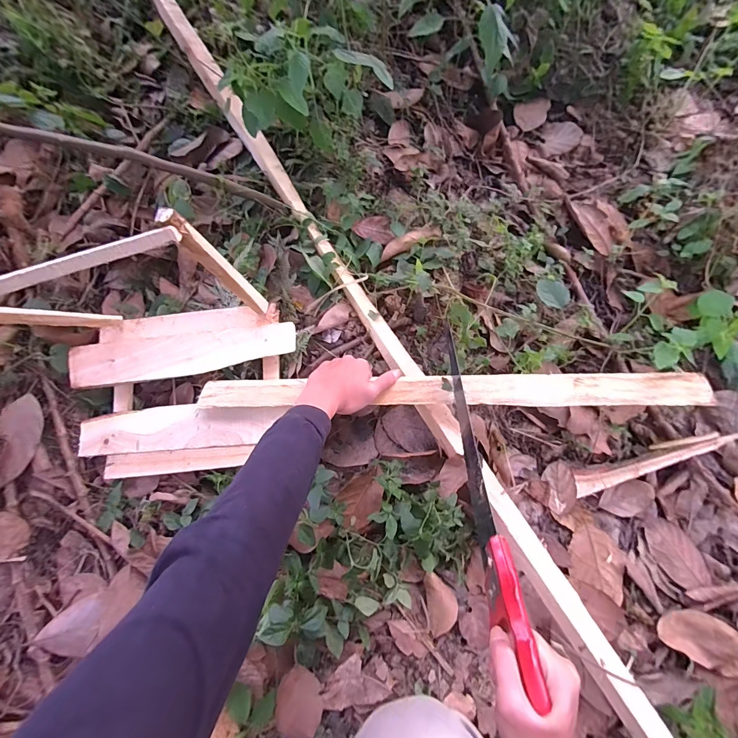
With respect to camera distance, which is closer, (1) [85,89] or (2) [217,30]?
(1) [85,89]

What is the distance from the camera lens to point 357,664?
52.0 centimetres

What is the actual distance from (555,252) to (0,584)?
1.030 metres

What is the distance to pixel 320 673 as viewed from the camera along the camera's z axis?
0.532 m

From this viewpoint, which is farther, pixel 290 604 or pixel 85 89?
pixel 85 89

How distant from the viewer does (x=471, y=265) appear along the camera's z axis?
0.676m

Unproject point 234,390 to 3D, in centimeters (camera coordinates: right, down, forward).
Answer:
(-20.7, 3.4, 57.0)

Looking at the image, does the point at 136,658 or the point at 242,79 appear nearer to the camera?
the point at 136,658

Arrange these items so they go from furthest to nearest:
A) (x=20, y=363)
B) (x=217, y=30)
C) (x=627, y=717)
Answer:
(x=217, y=30)
(x=20, y=363)
(x=627, y=717)

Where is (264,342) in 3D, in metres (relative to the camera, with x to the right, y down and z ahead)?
(-0.169, -0.043, 0.597)

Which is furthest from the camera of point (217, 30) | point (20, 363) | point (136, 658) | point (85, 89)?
point (217, 30)

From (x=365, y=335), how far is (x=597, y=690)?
0.609 m

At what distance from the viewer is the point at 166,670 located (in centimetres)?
20.5

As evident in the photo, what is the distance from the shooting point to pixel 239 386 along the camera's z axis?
0.578 metres

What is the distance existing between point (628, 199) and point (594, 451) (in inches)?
20.41

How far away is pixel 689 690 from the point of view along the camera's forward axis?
518 mm

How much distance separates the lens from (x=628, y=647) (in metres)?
0.539

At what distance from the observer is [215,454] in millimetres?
569

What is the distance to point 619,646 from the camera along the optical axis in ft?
1.760

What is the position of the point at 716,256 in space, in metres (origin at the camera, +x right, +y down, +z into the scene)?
(0.630, -0.204, 0.673)

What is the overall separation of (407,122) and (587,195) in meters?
0.403

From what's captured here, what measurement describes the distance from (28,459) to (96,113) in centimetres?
63.7

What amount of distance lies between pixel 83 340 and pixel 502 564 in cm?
68.6
